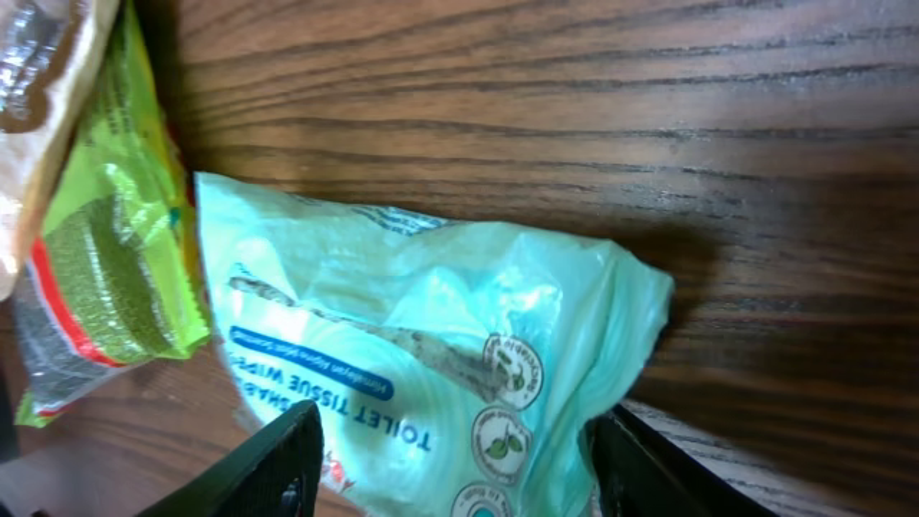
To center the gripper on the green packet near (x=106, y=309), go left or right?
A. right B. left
B
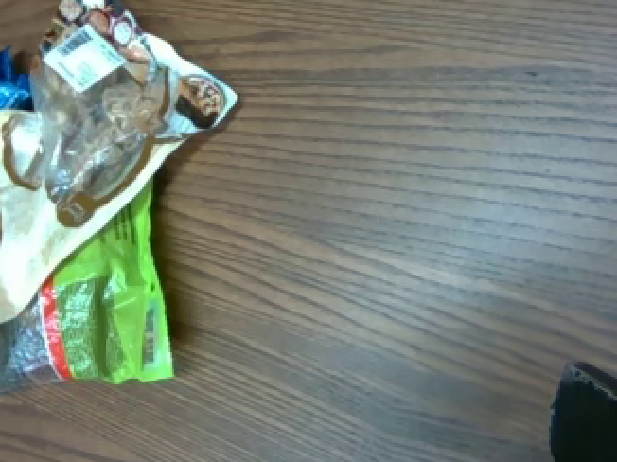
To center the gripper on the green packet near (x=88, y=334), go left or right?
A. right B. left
B
